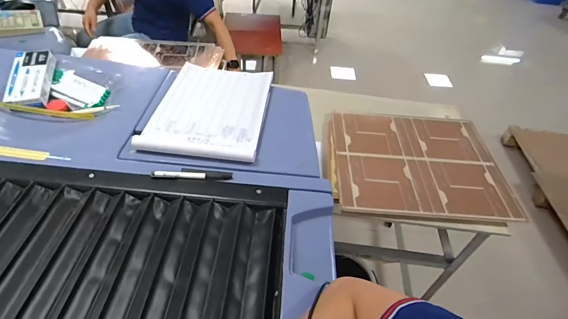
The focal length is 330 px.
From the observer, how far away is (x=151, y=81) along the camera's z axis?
2.418 ft

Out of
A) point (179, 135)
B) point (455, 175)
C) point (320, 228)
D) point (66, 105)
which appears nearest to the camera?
point (320, 228)

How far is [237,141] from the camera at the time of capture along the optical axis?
1.996 feet

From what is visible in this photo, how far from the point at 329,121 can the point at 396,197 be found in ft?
1.076

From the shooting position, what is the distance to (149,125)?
625mm

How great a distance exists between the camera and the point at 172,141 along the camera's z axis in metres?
0.601

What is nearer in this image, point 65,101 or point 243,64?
point 65,101

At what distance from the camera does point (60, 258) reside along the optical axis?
1.462ft

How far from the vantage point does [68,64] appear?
755 millimetres

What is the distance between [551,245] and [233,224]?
1.796m

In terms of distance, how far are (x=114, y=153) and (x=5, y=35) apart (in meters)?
0.985

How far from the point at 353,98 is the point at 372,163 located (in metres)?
0.455

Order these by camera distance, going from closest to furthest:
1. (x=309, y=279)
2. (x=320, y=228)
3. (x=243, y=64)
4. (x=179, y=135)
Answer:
(x=309, y=279) → (x=320, y=228) → (x=179, y=135) → (x=243, y=64)

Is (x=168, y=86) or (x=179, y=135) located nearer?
(x=179, y=135)

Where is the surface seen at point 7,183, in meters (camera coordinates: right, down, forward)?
(-0.442, 0.039, 0.520)

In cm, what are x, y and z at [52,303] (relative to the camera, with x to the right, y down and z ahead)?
(-29.7, 18.5, 41.6)

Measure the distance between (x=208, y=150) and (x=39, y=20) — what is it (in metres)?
1.138

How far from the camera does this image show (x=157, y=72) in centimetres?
77.0

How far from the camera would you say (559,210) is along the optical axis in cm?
163.3

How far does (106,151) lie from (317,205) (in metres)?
0.384

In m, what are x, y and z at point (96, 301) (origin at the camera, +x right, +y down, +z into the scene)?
(-0.242, 0.183, 0.419)

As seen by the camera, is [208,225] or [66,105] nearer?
[208,225]

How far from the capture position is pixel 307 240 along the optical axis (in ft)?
1.698
